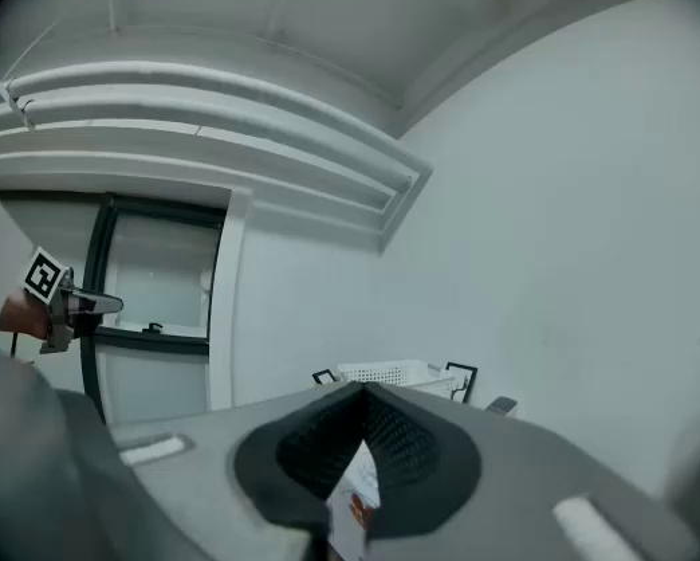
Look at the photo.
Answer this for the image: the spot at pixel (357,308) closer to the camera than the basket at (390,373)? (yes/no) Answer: no
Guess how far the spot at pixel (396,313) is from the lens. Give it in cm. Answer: approximately 130.2 cm
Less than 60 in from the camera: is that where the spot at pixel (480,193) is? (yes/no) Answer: yes
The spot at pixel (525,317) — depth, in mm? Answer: approximately 617 mm
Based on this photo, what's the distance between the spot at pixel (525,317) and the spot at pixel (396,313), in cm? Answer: approximately 78.1 cm
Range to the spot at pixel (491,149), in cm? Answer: approximately 77.9 cm
